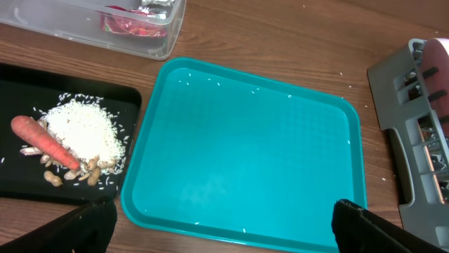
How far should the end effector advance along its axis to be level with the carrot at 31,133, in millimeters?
208 mm.
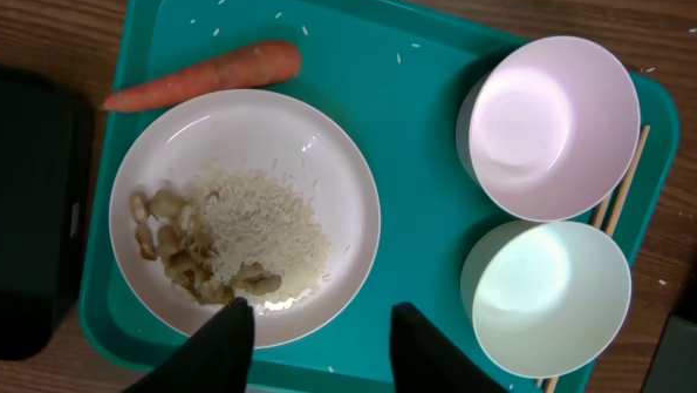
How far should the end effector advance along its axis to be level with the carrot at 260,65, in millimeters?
176 mm.
